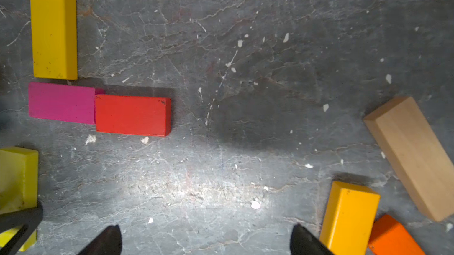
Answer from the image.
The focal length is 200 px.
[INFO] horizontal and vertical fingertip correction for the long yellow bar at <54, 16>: Left 126mm, then up 88mm.
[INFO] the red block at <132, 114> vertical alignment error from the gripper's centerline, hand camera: Up 21mm.
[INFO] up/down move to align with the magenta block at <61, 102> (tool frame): Up 27mm.
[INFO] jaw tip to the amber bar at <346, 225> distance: 126mm.
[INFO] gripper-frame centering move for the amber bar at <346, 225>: Right 106mm, then down 52mm.
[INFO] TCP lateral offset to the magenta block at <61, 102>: Left 125mm.
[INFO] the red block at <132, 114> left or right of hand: Left.
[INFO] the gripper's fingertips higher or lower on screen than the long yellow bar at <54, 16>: Lower.
